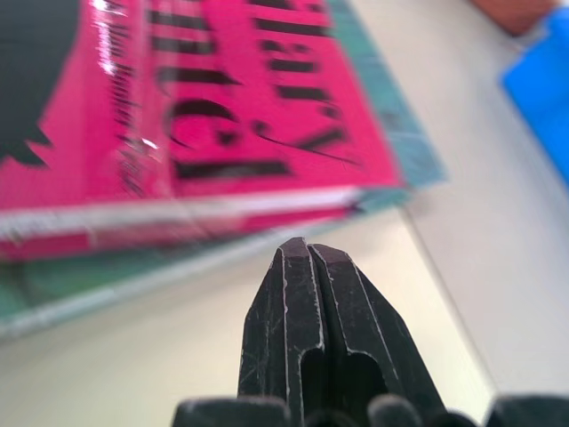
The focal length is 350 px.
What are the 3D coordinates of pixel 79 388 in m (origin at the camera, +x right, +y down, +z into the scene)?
(-0.072, 0.062, 0.124)

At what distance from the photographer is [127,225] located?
0.11m

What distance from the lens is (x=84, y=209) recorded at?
0.11 meters

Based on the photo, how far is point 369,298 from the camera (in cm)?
6.9

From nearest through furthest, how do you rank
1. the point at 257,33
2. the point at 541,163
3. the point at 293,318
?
1. the point at 293,318
2. the point at 257,33
3. the point at 541,163

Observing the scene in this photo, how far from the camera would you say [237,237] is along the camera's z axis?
0.14 metres

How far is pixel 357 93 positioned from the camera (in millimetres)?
179

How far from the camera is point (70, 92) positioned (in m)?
0.12

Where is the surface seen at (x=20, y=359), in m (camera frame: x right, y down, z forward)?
(-0.089, 0.050, 0.119)

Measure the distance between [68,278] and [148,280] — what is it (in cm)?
2.4

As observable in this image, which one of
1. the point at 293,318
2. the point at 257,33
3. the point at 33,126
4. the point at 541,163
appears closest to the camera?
the point at 293,318

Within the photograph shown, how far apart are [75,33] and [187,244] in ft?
0.29

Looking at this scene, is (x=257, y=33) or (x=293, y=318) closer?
(x=293, y=318)

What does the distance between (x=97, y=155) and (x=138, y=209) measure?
23mm

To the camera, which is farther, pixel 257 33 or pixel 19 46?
pixel 257 33

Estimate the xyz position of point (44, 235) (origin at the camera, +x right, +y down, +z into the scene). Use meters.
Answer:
(-0.070, 0.006, 0.103)

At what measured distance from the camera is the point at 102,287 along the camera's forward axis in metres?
0.11

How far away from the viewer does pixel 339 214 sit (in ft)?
0.53

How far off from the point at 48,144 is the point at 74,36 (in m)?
0.05

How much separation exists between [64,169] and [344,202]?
0.11 metres

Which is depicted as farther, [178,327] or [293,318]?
[178,327]

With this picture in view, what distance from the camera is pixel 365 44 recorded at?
0.699 ft

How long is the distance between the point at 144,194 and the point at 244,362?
7.3 centimetres
